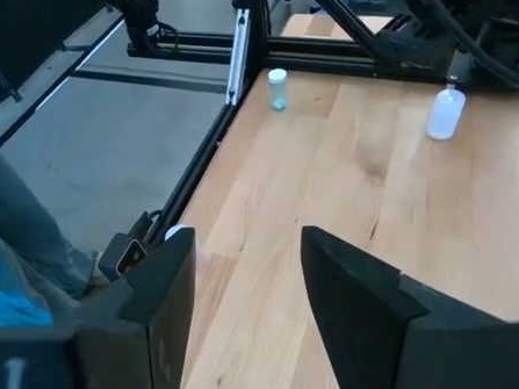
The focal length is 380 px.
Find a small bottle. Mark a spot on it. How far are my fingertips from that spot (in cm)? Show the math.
Where the fingertips would meet: pixel (255, 243), depth ~ 10.9 cm
Small bottle: pixel (279, 76), depth ~ 55.7 cm
Forward = object depth - fingertip depth = 55.7 - 10.9 = 44.8 cm
Right of the fingertips ~ 7.9 cm
Down from the fingertips ~ -17.2 cm
Straight-line distance = sqrt(forward**2 + right**2 + down**2) = sqrt(44.8**2 + 7.9**2 + (-17.2)**2) = 48.6 cm
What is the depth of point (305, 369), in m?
0.353
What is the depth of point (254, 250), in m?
0.445
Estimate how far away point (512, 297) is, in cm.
35.9
